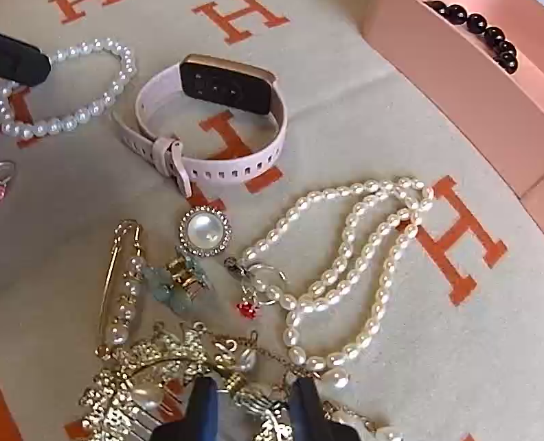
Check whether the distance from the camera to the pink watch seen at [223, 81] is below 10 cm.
Nope.

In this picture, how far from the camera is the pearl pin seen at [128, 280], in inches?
5.8 in.

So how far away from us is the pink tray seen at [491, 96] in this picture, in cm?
17.6 cm.

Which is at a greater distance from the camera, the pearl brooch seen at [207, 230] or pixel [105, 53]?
Pixel [105, 53].

